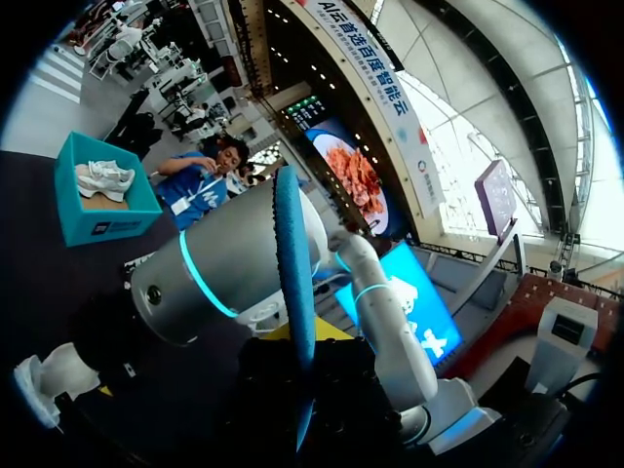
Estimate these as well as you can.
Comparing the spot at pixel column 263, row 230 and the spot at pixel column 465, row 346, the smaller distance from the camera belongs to the spot at pixel column 263, row 230.
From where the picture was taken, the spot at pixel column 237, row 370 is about 63.8 centimetres away.
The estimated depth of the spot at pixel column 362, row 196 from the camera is 612.6 centimetres.
